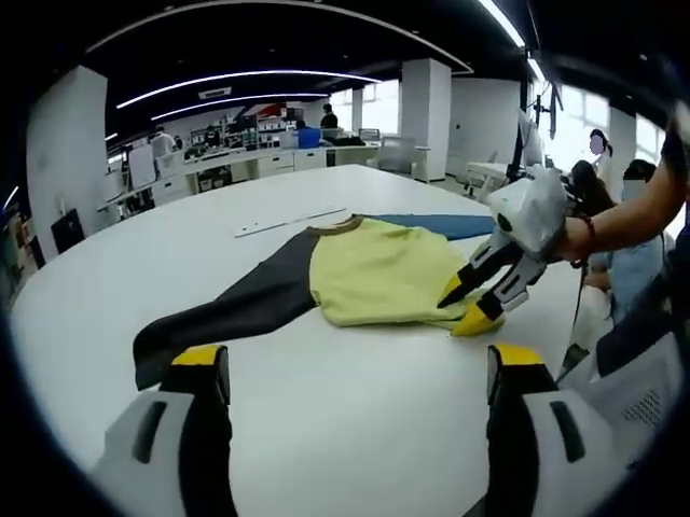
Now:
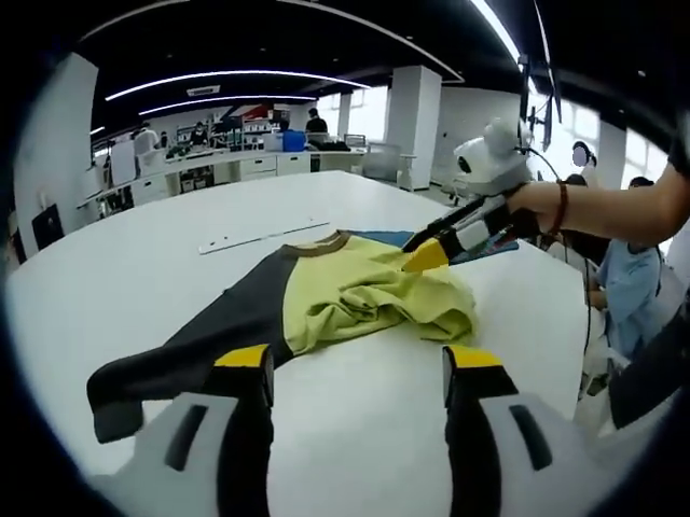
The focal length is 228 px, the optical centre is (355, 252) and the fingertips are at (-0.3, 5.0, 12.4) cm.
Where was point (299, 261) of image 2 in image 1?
[320, 238]
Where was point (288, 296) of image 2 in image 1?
[313, 266]
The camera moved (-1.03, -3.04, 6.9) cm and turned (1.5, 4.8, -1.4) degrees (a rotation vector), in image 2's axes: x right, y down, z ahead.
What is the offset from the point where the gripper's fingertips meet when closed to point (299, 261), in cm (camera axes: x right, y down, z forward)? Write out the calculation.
In image 1: (320, 238)
Lens distortion: small
Without the rotation = (320, 238) rotated by (-1.5, -4.8, 1.4) degrees = (300, 243)
Parallax in y = 243 − 261 = -18 px
Pixels from centre = 243 − 252 = -9 px
Depth = (focal length × move down − pixels from centre × move ahead) / parallax = (228 × (-3.04) − (-9) × 6.9) / (-18) = (-693.12 − (-62.1)) / (-18) = -631.02 / (-18) = 35.1 cm
Right of the camera ≈ -8.8 cm
Down from the camera ≈ 1.4 cm
Offset = (right, down, depth) − fingertips = (-8.8, 1.4, 35.1) − (-0.3, 5.0, 12.4) = (-8.5, -3.6, 22.7) cm
Between the fingers? no
